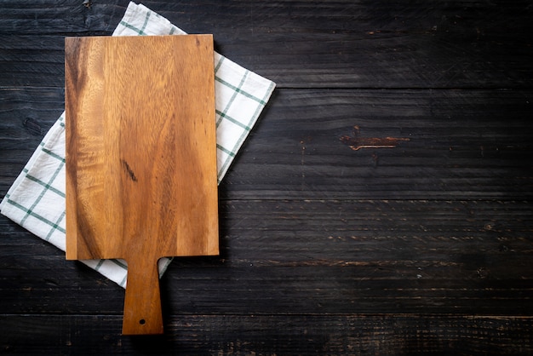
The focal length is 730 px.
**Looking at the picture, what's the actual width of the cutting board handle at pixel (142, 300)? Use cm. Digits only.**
4.8

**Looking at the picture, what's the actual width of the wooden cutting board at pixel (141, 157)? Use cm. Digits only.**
20.2

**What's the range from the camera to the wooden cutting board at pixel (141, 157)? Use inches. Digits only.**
39.0

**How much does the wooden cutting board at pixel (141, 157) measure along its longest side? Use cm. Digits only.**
40.1

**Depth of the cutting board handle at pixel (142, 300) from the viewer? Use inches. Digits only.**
38.5

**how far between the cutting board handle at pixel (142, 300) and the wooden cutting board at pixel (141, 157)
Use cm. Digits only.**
19.2

